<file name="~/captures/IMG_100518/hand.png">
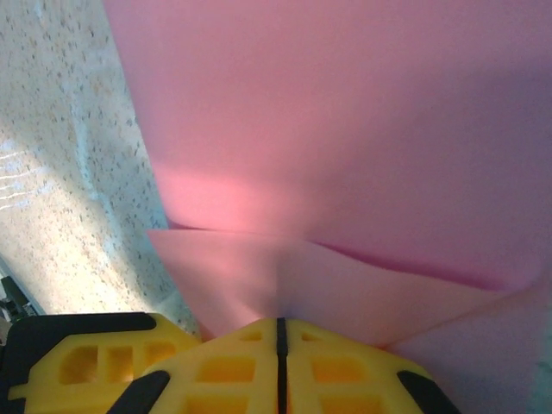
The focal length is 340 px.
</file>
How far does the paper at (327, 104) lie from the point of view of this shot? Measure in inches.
2.5in
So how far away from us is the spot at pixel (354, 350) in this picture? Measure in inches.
2.8in
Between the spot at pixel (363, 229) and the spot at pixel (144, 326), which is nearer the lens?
The spot at pixel (363, 229)
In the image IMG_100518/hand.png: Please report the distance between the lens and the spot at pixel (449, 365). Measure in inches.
2.5in
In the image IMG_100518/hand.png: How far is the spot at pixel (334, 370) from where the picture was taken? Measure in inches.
2.8in
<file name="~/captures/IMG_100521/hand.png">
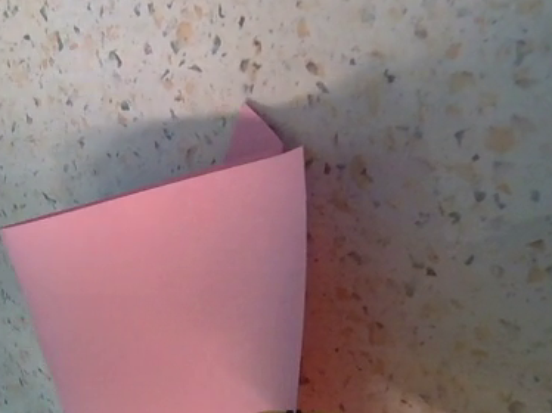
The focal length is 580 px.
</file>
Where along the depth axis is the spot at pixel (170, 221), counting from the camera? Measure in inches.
4.9in
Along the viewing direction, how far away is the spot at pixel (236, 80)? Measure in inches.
4.4in
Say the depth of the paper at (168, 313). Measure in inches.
5.1in
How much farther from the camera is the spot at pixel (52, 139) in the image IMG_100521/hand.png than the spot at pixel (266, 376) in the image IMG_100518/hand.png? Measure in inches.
3.7in
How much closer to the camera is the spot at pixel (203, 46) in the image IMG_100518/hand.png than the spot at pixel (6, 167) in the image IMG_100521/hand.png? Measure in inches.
3.7in
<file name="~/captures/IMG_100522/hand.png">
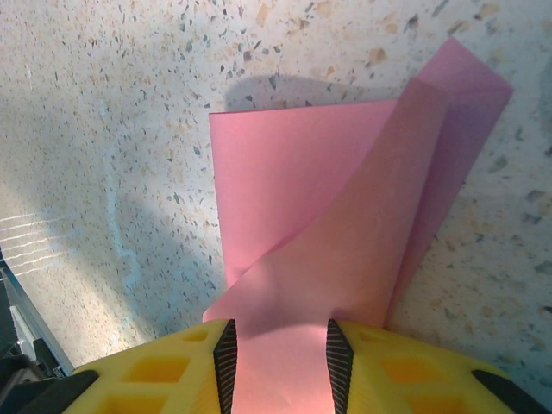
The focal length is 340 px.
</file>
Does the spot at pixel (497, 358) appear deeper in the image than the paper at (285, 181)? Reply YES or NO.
NO
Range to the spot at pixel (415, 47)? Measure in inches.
2.6in
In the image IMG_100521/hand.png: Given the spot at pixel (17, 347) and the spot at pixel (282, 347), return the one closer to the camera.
The spot at pixel (282, 347)
